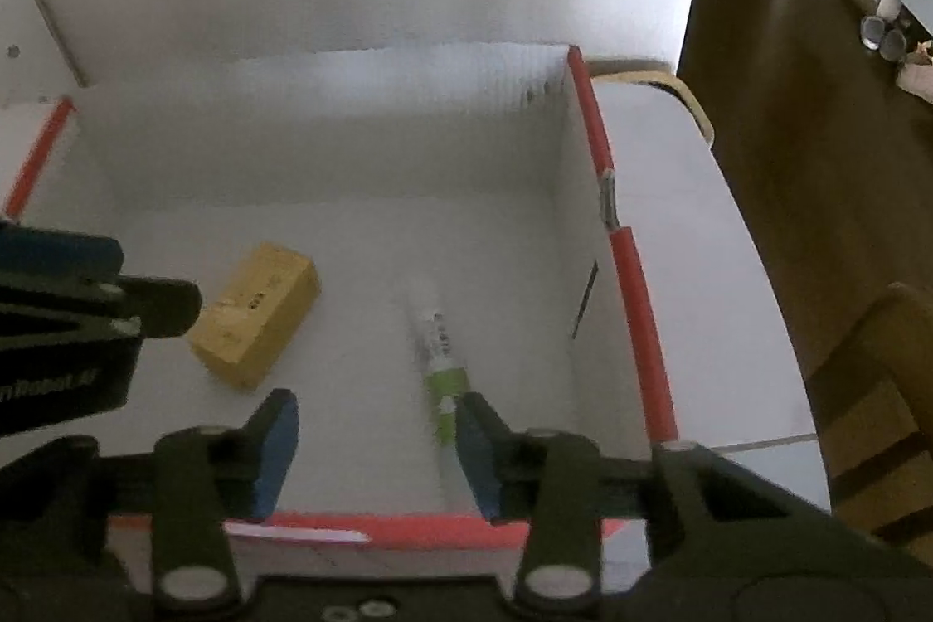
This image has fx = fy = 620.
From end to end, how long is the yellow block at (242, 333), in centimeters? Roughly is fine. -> 7 cm.
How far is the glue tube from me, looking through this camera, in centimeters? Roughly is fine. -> 28 cm.
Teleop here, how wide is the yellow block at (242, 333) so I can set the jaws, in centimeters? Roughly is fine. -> 4 cm.
